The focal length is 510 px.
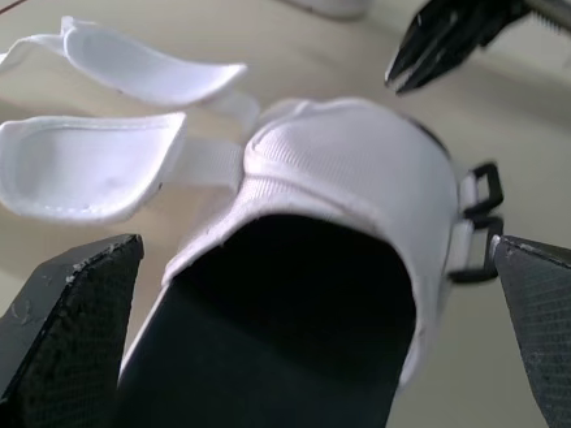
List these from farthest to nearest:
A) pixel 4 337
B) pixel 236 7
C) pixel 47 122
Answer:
pixel 236 7, pixel 47 122, pixel 4 337

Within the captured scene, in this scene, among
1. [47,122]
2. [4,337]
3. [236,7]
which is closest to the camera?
[4,337]

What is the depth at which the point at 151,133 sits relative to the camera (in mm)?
171

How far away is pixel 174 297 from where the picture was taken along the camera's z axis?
15.3cm

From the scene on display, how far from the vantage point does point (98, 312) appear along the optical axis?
3.02 inches

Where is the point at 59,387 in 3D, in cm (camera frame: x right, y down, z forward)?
(-2.9, 2.2, 6.4)

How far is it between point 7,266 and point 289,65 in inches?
8.22

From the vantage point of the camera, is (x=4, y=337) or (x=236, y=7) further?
(x=236, y=7)

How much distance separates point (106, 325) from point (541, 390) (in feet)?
0.235

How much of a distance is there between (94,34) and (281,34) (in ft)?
0.517

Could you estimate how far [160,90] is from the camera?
8.39 inches

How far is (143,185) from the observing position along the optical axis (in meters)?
0.159

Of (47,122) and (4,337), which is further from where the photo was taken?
(47,122)

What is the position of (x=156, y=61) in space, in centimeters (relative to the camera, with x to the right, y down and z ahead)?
(-5.6, -6.6, 22.1)

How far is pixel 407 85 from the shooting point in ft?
0.948

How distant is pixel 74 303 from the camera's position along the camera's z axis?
6.9 cm

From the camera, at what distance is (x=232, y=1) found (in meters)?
0.357

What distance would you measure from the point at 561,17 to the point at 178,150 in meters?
0.222

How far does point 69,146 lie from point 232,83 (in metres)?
0.076

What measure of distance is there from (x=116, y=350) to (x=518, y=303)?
72 millimetres

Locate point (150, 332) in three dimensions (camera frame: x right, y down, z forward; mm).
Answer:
(-39, 34, 146)

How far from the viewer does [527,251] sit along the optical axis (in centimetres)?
9.2
